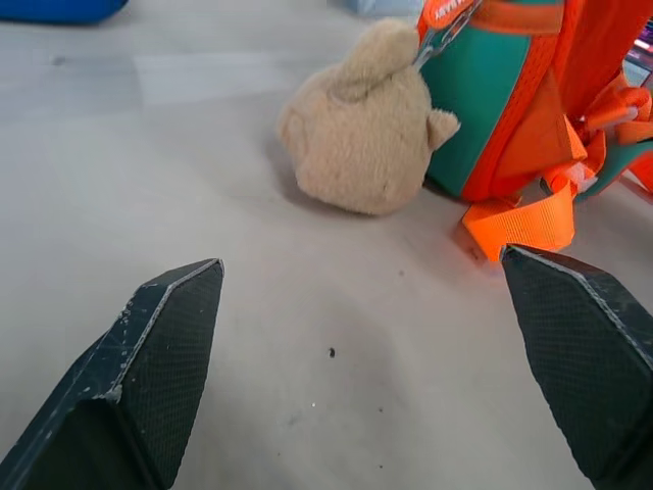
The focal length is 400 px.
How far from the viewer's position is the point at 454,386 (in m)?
0.147

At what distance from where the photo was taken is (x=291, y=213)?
19.4 centimetres

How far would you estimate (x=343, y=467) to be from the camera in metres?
0.117

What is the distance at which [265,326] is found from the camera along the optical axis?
14.4 cm

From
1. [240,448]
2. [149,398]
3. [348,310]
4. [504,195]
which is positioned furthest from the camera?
[504,195]

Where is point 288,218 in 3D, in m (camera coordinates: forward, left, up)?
(0.191, 0.018, 0.013)

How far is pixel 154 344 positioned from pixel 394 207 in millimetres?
158

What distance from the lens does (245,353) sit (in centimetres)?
13.4

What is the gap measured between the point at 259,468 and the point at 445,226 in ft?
0.532

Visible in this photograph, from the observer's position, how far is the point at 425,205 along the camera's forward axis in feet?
0.775

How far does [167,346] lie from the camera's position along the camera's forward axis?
70 millimetres

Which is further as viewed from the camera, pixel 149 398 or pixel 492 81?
pixel 492 81

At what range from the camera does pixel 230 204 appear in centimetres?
18.6

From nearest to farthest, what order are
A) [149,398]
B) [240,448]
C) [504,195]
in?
[149,398] → [240,448] → [504,195]

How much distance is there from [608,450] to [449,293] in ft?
0.404

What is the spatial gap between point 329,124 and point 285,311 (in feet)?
0.290

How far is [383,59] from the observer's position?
171 millimetres

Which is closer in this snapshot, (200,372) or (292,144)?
(200,372)

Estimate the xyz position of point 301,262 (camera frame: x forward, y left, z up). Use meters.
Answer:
(0.172, 0.011, -0.007)

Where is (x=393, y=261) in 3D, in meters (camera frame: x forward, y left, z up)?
(0.190, -0.031, -0.007)

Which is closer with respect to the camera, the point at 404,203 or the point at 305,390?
the point at 305,390
